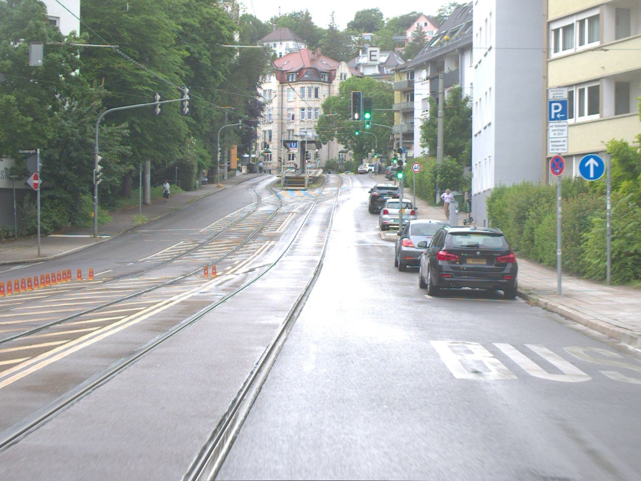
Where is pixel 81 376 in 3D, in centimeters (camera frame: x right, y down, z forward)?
(-225, 127, 1290)

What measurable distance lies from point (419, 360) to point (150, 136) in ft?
210

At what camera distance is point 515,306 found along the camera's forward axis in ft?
79.4

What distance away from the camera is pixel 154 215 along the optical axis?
72.5m

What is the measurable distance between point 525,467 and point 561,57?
161 feet

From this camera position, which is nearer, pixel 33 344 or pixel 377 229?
pixel 33 344

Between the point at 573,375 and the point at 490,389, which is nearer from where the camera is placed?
the point at 490,389

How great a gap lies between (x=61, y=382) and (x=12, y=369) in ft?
4.22

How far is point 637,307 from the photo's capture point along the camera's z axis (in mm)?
22362

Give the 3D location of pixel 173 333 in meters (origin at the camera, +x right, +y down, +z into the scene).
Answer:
(-1.88, 1.18, 17.54)

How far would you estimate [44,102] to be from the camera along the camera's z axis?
54309 mm

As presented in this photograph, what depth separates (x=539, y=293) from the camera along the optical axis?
27538mm

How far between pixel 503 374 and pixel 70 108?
46625 mm

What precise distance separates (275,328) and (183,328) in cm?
124

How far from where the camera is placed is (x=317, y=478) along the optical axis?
7962 mm

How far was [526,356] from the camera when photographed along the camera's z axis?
50.1 feet

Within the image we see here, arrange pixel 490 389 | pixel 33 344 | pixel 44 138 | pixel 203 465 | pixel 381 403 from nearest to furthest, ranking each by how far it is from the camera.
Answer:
pixel 203 465 → pixel 381 403 → pixel 490 389 → pixel 33 344 → pixel 44 138

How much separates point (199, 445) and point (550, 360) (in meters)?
6.64

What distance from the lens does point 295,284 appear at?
2961 centimetres

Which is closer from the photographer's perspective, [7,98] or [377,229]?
[7,98]

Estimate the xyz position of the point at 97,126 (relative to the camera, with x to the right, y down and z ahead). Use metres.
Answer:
(-10.63, -5.40, 65.22)

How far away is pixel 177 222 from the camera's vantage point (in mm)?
67680

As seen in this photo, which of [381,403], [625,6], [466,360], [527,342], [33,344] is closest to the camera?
[381,403]
